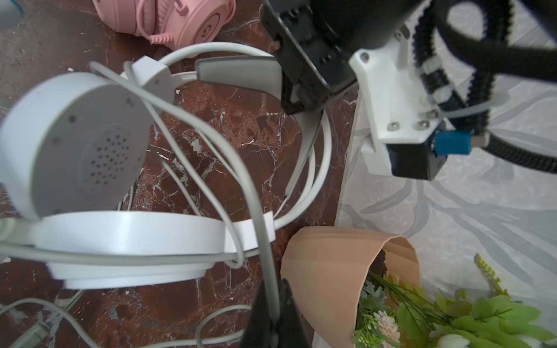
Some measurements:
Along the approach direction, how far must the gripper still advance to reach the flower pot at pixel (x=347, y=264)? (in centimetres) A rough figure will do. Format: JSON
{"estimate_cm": 13}
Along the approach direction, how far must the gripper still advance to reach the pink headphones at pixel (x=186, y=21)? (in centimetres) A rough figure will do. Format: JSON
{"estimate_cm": 21}
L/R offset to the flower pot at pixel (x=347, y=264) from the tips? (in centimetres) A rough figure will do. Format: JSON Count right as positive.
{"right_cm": 11}
